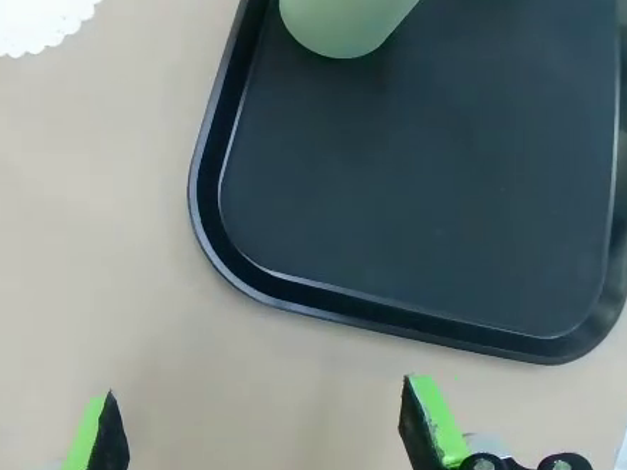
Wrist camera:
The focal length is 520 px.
Input: Distance of the surface at <499, 175> from the lens in cm?
Output: 27.7
Input: Distance of the surface at <251, 316> from the lens in cm?
Output: 25.2
Input: Distance of the surface at <240, 107> from the lens in cm?
Output: 25.5
Input: Distance of the surface at <248, 71> from the lens in cm?
Output: 25.7
